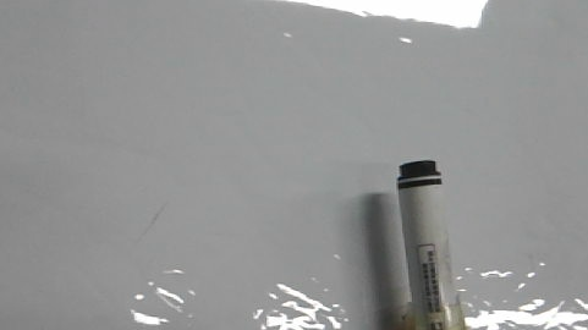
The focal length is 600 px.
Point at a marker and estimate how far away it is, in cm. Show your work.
Position in the image: (432, 279)
Endpoints: (410, 294), (453, 288)
Size in the image = √((453 - 410)² + (294 - 288)²) = 43 px
Physical size ≈ 1.5 cm
Depth = focal length × physical size / size in the image = 600 × 1.5 / 43 = 20.9 cm
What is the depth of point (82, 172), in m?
0.203
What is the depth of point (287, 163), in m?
0.226
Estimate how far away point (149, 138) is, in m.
0.210
